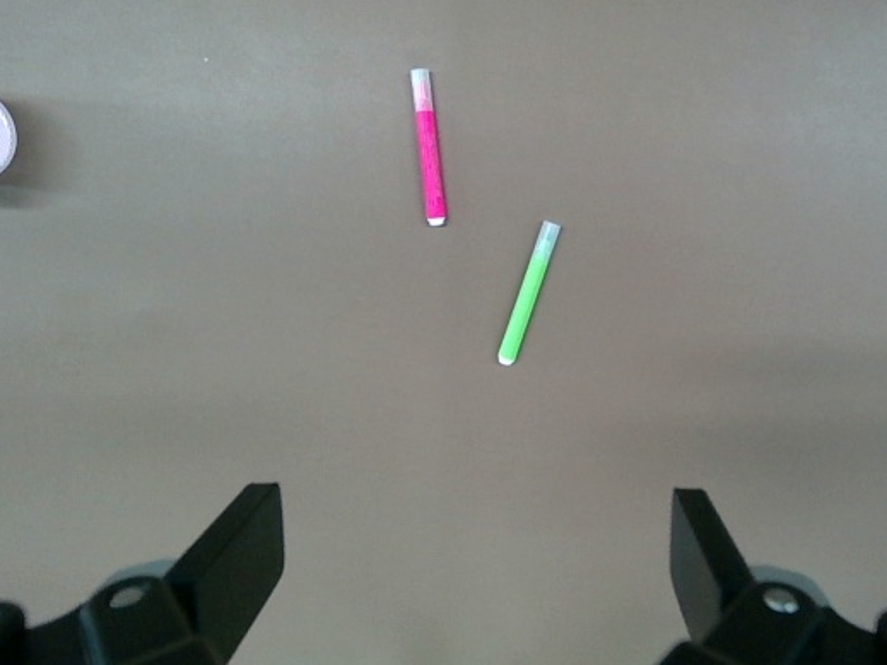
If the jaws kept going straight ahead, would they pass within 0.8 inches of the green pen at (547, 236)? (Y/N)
N
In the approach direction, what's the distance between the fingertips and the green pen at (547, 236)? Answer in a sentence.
The forward distance from the fingertips along the gripper's pointing direction to the green pen at (547, 236) is 41.9 centimeters.
